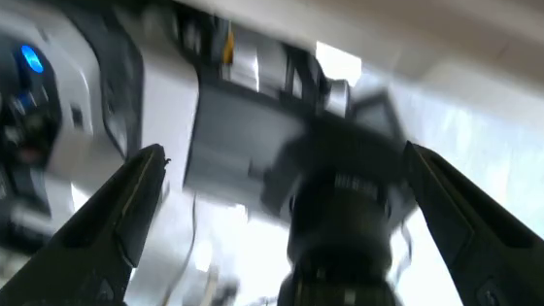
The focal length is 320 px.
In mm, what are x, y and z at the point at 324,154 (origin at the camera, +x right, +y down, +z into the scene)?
(46, 2, 278)

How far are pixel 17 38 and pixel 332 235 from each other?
0.34 metres

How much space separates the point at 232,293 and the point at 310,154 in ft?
5.04

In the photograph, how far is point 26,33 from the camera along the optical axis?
0.940ft

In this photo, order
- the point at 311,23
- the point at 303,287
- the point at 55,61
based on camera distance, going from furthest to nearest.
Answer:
the point at 55,61 → the point at 303,287 → the point at 311,23

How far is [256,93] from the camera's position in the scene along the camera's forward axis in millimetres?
268

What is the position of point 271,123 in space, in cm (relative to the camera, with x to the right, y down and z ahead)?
(-0.1, -2.5, 27.6)

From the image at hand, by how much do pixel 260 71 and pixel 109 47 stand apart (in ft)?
0.70

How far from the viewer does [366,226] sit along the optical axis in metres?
0.25

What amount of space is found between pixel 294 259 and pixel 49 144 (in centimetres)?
29.9

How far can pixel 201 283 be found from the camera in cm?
159.9

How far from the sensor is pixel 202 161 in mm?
318

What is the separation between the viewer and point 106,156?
362 millimetres

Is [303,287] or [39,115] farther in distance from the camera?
[39,115]

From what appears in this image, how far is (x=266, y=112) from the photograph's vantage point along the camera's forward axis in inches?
10.64

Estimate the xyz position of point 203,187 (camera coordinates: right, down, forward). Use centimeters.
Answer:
(-7.4, 3.8, 34.1)

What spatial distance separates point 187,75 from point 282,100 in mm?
82

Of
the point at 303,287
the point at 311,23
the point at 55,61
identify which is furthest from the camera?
the point at 55,61

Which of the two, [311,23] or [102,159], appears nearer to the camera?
[311,23]

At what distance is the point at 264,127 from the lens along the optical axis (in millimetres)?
279

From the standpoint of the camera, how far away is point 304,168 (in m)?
0.29

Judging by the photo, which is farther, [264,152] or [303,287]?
[264,152]

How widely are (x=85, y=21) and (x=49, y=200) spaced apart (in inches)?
8.27
